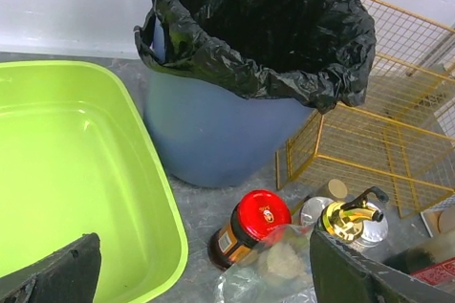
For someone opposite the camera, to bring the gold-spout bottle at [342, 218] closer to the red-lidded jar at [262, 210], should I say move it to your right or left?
right

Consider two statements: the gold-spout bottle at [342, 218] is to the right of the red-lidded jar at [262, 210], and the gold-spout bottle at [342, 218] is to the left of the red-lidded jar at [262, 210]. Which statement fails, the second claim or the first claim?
the second claim

